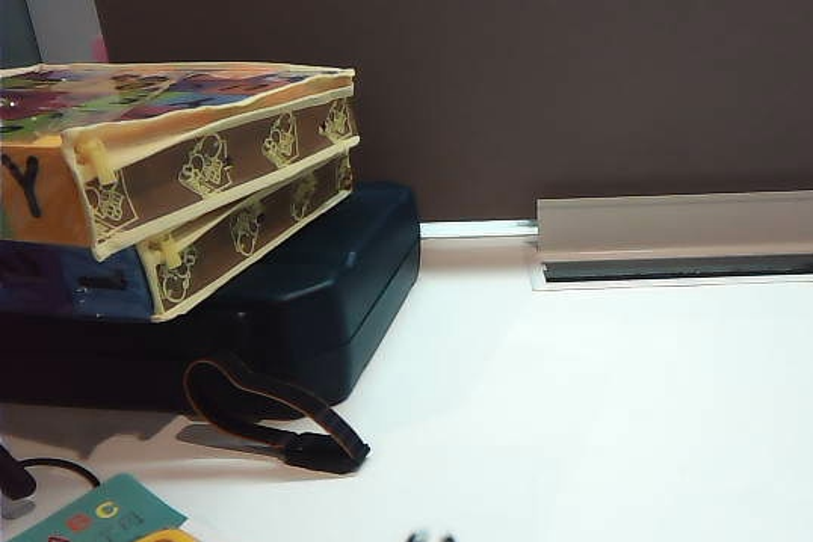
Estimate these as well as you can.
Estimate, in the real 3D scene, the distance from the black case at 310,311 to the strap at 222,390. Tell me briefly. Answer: Roughly 2.8 inches.
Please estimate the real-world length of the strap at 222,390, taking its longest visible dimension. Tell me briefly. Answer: around 4.7 inches
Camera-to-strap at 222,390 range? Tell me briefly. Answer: Depth: 16.7 inches.
